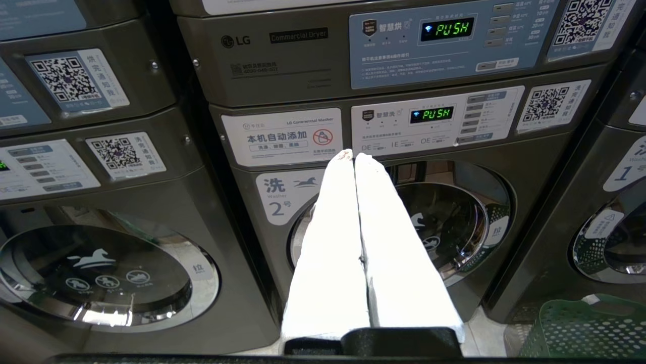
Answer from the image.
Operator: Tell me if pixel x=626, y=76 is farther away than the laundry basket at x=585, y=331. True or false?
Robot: False.
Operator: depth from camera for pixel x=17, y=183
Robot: 0.562m.
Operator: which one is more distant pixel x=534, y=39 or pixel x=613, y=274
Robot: Pixel x=613, y=274.
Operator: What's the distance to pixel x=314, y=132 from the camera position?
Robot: 0.541m.
